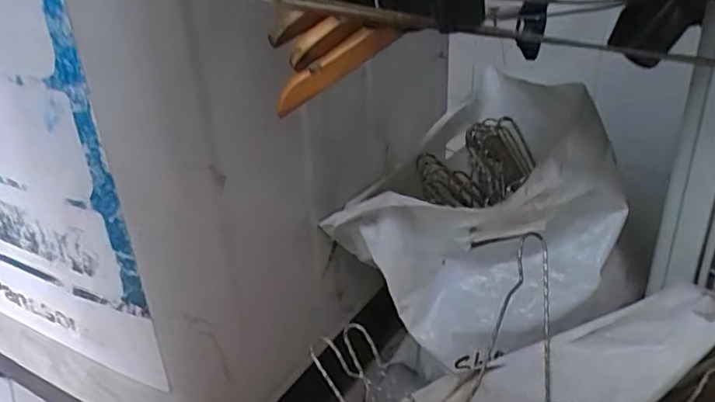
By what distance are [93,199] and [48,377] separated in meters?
0.341

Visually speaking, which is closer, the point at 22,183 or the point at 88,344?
the point at 22,183

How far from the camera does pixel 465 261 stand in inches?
23.95

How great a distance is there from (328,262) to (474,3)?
0.389m

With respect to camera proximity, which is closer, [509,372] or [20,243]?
[509,372]

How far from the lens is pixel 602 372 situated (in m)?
0.481

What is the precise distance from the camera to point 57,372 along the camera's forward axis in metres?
0.696

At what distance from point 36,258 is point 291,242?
251mm

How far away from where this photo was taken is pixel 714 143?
1.805 ft

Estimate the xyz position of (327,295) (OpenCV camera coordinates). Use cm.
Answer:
(-3.7, 11.5, 73.1)

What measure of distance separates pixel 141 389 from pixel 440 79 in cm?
52.9

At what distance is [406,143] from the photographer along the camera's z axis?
0.842 m

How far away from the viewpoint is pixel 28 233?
0.577 meters

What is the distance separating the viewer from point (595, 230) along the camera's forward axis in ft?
1.930

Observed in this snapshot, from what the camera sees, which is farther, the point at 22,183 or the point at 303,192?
the point at 303,192

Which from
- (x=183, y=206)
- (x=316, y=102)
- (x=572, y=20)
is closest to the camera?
(x=572, y=20)

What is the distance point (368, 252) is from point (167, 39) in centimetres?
29.4

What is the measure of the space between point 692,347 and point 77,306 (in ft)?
1.782

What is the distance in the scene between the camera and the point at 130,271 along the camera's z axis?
517 mm

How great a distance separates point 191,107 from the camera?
0.500m

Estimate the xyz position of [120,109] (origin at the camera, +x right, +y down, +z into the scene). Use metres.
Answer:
(-0.193, -0.074, 0.488)

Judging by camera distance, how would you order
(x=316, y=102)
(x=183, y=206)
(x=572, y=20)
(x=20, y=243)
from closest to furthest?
1. (x=572, y=20)
2. (x=183, y=206)
3. (x=20, y=243)
4. (x=316, y=102)

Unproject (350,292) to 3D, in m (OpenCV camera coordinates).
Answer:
(-0.009, 0.119, 0.777)
